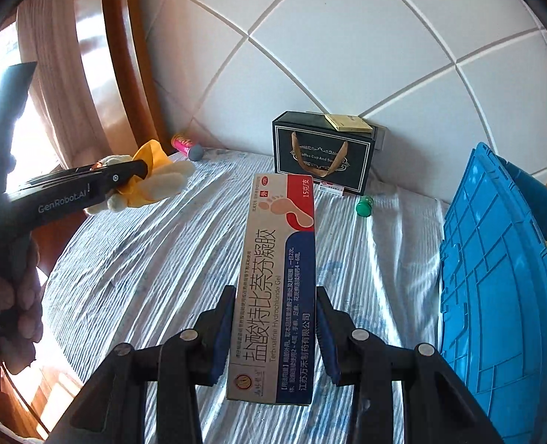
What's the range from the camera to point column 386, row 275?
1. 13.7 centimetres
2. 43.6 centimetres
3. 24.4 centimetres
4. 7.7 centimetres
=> 2. 43.6 centimetres
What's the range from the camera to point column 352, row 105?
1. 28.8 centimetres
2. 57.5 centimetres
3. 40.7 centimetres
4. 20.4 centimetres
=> 2. 57.5 centimetres
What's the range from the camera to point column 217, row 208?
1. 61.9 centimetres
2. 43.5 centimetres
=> 1. 61.9 centimetres
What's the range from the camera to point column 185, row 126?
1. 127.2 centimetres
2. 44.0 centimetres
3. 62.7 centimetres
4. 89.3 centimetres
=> 4. 89.3 centimetres
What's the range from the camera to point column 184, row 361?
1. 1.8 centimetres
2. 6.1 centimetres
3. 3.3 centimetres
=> 2. 6.1 centimetres
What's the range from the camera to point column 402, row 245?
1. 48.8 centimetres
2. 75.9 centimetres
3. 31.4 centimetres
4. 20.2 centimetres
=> 1. 48.8 centimetres
